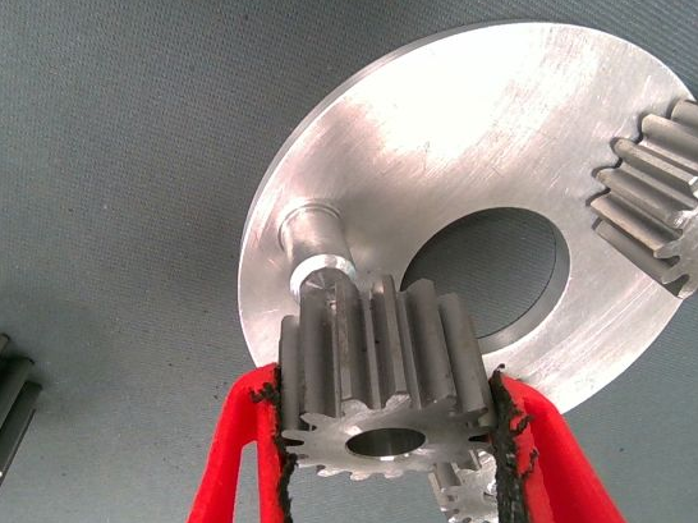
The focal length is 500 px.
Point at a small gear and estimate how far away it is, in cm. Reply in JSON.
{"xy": [666, 207], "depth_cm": 10.7}
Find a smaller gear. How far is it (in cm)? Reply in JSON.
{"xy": [465, 492], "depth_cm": 14.7}
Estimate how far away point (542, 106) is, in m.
0.12
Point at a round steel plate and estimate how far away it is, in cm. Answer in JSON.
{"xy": [468, 122], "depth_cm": 11.5}
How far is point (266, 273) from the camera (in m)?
0.13
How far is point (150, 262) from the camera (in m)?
0.13
